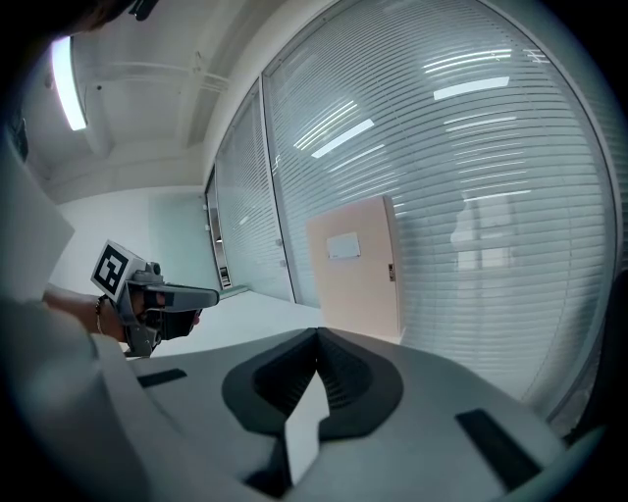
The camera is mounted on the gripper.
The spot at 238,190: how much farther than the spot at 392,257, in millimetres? Looks like 681 millimetres.
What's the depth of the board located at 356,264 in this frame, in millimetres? It's 334 millimetres away.
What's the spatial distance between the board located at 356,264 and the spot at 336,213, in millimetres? Just about 132 millimetres.
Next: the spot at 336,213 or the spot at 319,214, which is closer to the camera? The closer one is the spot at 336,213.
